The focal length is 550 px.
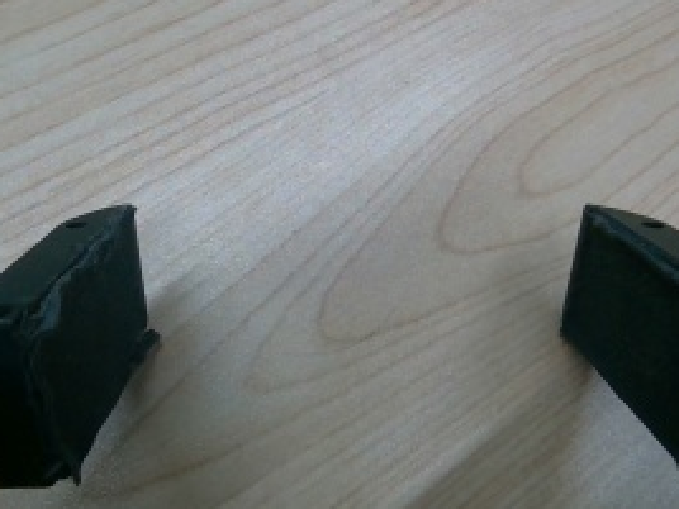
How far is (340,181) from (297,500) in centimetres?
6.1

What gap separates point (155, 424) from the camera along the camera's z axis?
9.2 centimetres

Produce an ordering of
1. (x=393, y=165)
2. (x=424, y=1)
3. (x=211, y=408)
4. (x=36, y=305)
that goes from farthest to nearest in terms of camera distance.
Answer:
1. (x=424, y=1)
2. (x=393, y=165)
3. (x=211, y=408)
4. (x=36, y=305)

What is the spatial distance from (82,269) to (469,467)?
6.8cm

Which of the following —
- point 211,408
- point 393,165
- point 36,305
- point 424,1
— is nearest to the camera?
point 36,305

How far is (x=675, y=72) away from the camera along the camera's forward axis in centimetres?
12.9

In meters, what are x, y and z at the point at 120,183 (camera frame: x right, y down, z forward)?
(-0.045, -0.015, 0.111)

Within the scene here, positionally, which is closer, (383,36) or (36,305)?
(36,305)

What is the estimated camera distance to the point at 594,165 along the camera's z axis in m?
0.117

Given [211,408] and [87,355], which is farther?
[211,408]

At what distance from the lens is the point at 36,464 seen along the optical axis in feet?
0.204

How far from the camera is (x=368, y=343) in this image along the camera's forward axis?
9.9 centimetres

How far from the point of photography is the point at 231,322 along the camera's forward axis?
0.100m

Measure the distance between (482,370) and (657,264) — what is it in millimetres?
36

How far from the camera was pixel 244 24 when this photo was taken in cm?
13.0

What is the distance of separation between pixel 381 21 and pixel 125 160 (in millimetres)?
68

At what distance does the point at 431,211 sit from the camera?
0.365ft

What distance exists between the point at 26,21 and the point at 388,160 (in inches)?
3.68

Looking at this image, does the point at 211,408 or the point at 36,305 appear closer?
the point at 36,305

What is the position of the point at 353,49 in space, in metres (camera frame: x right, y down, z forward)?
(0.003, -0.048, 0.128)

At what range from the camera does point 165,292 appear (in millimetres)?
102

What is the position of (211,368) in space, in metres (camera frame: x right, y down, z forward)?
(-0.023, 0.020, 0.096)

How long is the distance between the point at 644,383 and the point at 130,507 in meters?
0.079
